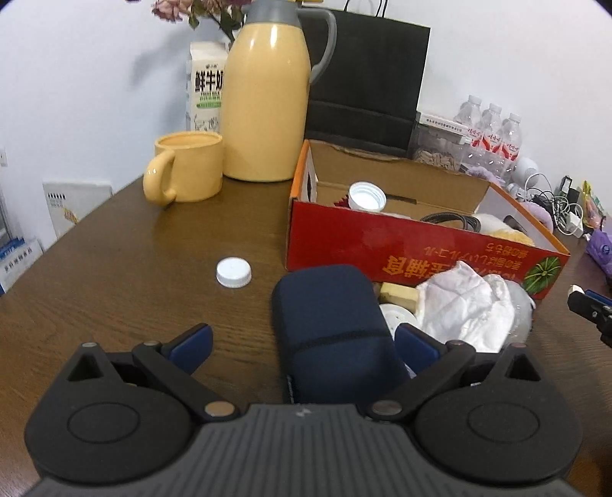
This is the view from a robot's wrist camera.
Q1. The spot at column 333, row 389 is how far from the camera? Answer in mm.
A1. Seen from the camera, the spot at column 333, row 389 lies at a depth of 136 millimetres.

Q2. Distance of the spot at column 464, row 317 from the lens? Answer in mm.
A2. The z-distance from the camera to the spot at column 464, row 317 is 172 millimetres.

Q3. The spot at column 357, row 265 — depth? Answer in mm.
A3. The estimated depth of the spot at column 357, row 265 from the camera is 244 millimetres.

Q4. Can you tell me which is farther away, the spot at column 321, row 200 or the spot at column 135, row 137?
A4. For the spot at column 321, row 200 versus the spot at column 135, row 137, the deeper object is the spot at column 135, row 137.

Q5. From the camera, how far is the spot at column 347, row 272? Answer in mm.
A5. The spot at column 347, row 272 lies at roughly 207 millimetres from the camera.

Q6. Along the viewing direction, how far away is the spot at column 62, row 250? Answer in mm.
A6. Relative to the camera, the spot at column 62, row 250 sits at a depth of 234 millimetres.

Q7. How far from the spot at column 135, row 137 is the spot at column 321, row 200? Answer in mm.
A7. The spot at column 135, row 137 lies at a distance from the spot at column 321, row 200 of about 612 millimetres.

